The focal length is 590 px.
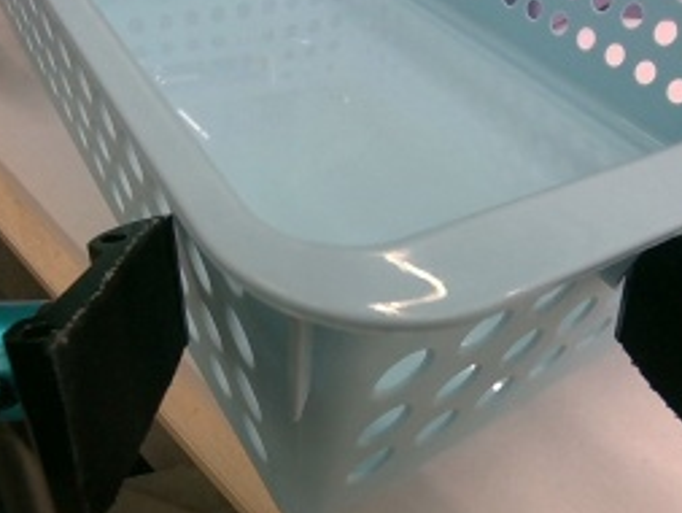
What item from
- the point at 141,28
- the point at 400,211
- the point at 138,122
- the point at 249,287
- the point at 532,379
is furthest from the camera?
the point at 141,28

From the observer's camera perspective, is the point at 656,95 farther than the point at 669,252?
Yes

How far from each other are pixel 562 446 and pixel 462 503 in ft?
0.107

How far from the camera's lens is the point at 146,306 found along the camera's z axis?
8.8 cm

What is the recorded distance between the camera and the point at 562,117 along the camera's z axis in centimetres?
25.0

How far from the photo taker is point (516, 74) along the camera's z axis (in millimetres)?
272

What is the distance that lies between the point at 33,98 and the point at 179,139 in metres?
0.208

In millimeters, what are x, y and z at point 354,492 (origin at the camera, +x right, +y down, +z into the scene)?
(3, 49, 119)

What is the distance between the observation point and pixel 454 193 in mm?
216

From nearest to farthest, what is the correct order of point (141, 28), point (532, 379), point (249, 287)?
point (249, 287) < point (532, 379) < point (141, 28)

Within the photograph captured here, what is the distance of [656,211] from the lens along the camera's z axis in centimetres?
8.0

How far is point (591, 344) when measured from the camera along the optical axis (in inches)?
5.91

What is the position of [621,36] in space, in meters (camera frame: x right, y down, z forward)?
(0.113, -0.089, 0.237)

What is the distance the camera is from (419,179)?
220mm

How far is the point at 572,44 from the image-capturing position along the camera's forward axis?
0.835 feet

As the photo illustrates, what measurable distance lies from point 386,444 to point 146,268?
52 mm

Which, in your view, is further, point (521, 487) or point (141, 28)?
point (141, 28)

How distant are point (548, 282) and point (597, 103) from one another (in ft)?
0.691

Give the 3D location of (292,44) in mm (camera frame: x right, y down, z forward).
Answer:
(-23, -100, 281)

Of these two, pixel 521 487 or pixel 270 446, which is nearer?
pixel 270 446

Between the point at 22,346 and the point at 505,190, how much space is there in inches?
7.20

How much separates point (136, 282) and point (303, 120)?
0.552 feet

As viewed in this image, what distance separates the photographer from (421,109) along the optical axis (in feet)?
0.822
